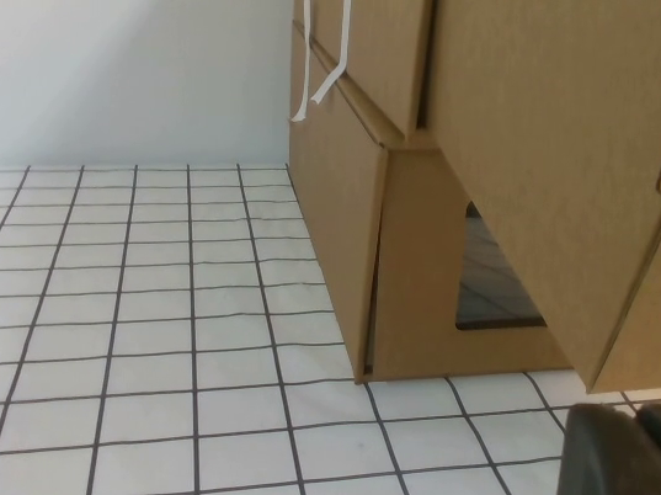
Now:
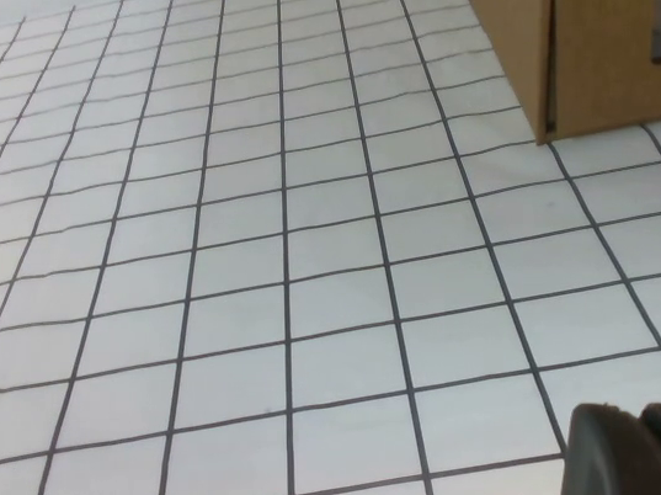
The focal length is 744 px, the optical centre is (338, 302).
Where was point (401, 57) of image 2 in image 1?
[242, 277]
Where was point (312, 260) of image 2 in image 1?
[119, 480]
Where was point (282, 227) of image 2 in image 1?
[94, 439]
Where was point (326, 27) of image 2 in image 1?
[175, 236]
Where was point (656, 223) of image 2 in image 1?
[452, 477]
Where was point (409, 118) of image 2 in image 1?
[241, 339]
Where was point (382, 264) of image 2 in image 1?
[192, 491]
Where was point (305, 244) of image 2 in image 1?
[116, 461]
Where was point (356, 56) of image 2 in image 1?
[199, 268]
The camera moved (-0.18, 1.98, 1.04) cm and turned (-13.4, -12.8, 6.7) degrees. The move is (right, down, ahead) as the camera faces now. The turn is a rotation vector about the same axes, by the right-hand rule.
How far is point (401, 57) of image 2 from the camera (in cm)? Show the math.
Same point in image 1: (242, 277)
Lens distortion: small
With the camera's turn undone = (242, 277) rotated by (13.4, 12.8, -6.7) degrees = (396, 100)
Shift in y = 100 - 57 = 43 px
Pixels from centre = 100 - 302 = -202 px
Depth = (focal length * move down - pixels from centre * move ahead) / shift = (744 * 1.98 - (-202) * 1.04) / 43 = (1473.12 - (-210.08)) / 43 = 1683.2 / 43 = 39.1 cm
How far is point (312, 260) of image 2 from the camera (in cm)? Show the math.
Same point in image 1: (119, 480)
Lens distortion: small
With the camera's turn undone = (119, 480) rotated by (13.4, 12.8, -6.7) degrees = (306, 312)
Shift in y = 312 - 260 = 52 px
Pixels from centre = 312 - 302 = 10 px
Depth = (focal length * move down - pixels from centre * move ahead) / shift = (744 * 1.98 - 10 * 1.04) / 52 = (1473.12 - 10.4) / 52 = 1462.72 / 52 = 28.1 cm
